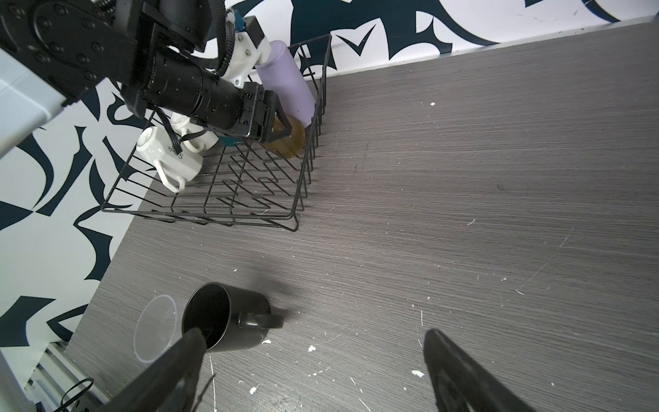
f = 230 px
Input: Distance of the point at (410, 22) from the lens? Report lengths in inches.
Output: ~17.4 inches
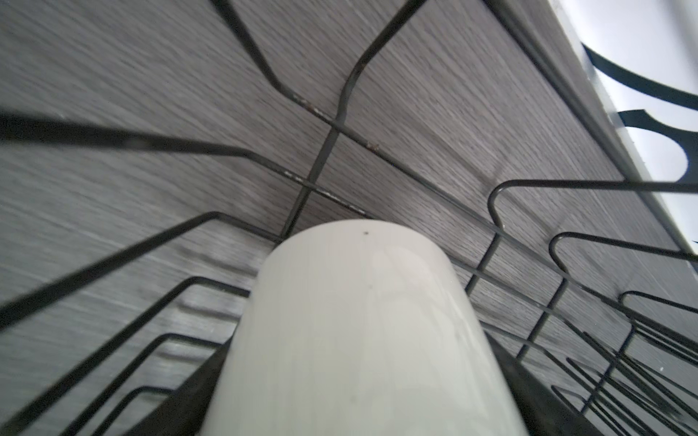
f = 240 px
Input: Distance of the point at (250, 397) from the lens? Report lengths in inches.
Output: ~2.1 inches
